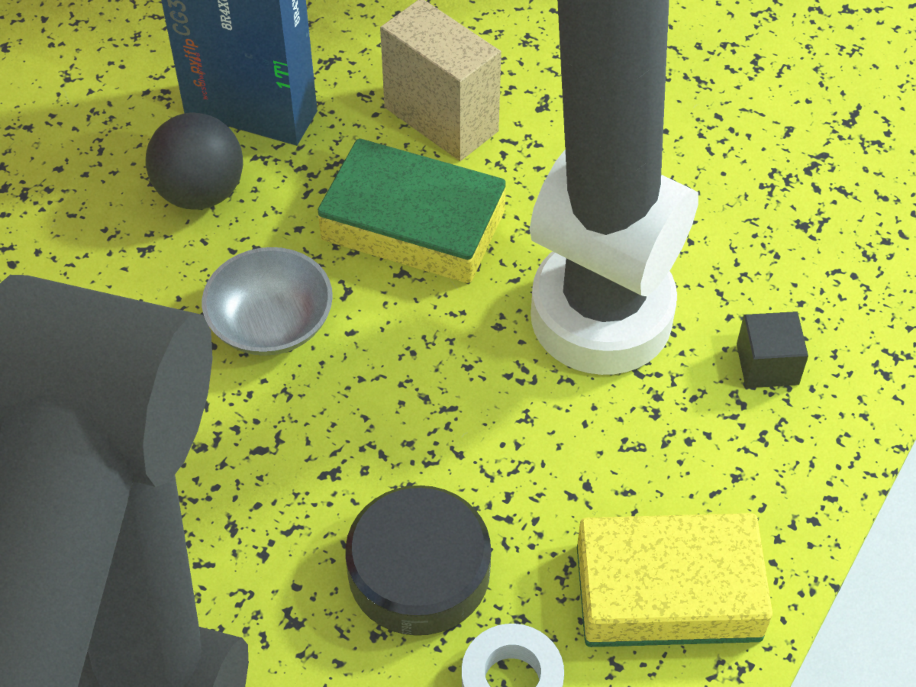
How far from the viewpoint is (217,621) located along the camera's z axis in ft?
3.020

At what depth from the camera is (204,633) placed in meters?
0.690

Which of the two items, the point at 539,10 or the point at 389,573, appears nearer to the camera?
the point at 389,573

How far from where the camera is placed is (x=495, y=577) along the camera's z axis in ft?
3.075

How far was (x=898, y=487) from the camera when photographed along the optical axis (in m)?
1.700

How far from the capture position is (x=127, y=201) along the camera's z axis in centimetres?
110.7

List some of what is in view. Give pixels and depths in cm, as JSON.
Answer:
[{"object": "can", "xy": [418, 559], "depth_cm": 90.5}]

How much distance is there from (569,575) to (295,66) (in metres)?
0.404

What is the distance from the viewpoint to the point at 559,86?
1172 mm

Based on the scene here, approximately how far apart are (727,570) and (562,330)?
19.2 centimetres

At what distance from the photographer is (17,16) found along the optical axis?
3.986 feet

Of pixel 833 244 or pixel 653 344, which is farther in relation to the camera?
pixel 833 244

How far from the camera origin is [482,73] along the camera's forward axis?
3.534ft

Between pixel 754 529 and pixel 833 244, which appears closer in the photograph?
pixel 754 529

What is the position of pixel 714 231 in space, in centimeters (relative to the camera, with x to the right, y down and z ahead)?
(17.9, -7.8, 109.1)

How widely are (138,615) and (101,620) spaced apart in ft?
0.053

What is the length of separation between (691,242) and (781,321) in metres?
0.110

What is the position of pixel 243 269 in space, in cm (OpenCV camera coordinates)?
(-14.4, -4.9, 104.9)
